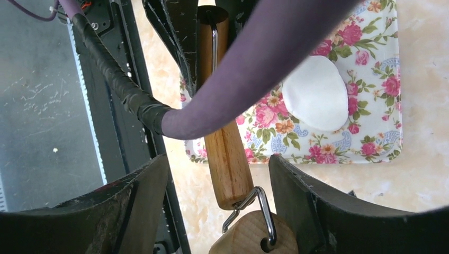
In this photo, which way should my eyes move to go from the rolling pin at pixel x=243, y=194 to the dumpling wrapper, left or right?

right

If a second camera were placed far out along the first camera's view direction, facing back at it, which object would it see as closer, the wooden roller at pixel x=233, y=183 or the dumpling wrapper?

the dumpling wrapper

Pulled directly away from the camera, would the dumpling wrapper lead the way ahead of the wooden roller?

yes

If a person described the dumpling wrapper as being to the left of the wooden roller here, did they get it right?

no

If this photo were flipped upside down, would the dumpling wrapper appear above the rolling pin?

no

